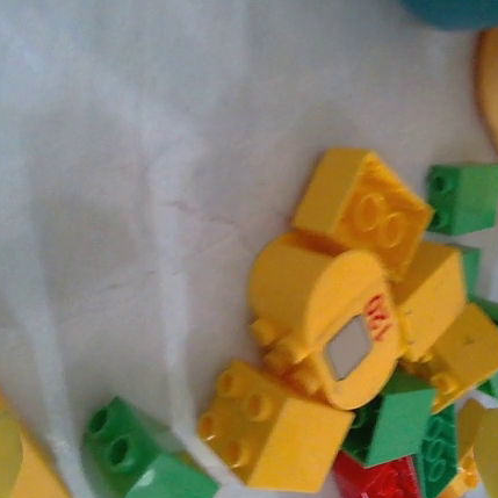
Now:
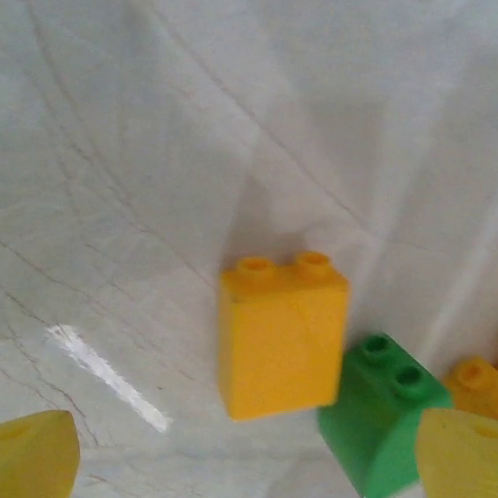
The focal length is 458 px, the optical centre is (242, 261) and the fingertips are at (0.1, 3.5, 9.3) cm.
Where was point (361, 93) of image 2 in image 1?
out of view
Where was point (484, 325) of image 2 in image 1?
[223, 331]
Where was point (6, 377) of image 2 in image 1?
out of view
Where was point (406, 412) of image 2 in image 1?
[134, 481]
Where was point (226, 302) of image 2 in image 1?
out of view
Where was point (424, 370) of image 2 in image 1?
[134, 436]
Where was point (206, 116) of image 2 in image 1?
out of view
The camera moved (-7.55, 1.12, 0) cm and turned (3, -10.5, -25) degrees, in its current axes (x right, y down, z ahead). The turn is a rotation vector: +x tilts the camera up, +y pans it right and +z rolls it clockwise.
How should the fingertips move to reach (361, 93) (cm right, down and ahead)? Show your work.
Match in image 1: out of view, so can't triangulate
Estimated depth ≈ 11.4 cm
Right of the camera = (x − centre x) × depth ÷ focal length = (361 − 242) × 11.4 ÷ 458 = 3.0 cm
Down from the camera = (y − centre y) × depth ÷ focal length = (93 − 261) × 11.4 ÷ 458 = -4.2 cm
Offset = (right, down, depth) − fingertips = (3.0, -4.2, 11.4) − (0.1, 3.5, 9.3) = (2.9, -7.7, 2.1) cm
Would the fingertips close on that exact spot? no
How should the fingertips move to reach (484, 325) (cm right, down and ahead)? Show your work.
Match in image 1: (223, 331)
Lens distortion: small
Without the rotation = (223, 331) rotated by (-3, 10.5, 25) degrees = (271, 359)
Parallax in x = 271 − 484 = -213 px
Pixels from centre = 271 − 242 = 29 px
Depth = (focal length × move right − pixels from centre × move ahead) ÷ parallax = (458 × (-7.55) − 29 × 0) ÷ (-213) = (-3457.9 − 0) ÷ (-213) = -3457.9 ÷ (-213) = 16.2 cm
Right of the camera = (x − centre x) × depth ÷ focal length = (484 − 242) × 16.2 ÷ 458 = 8.6 cm
Down from the camera = (y − centre y) × depth ÷ focal length = (325 − 261) × 16.2 ÷ 458 = 2.3 cm
Offset = (right, down, depth) − fingertips = (8.6, 2.3, 16.2) − (0.1, 3.5, 9.3) = (8.5, -1.2, 6.9) cm
Would the fingertips close on that exact spot? no
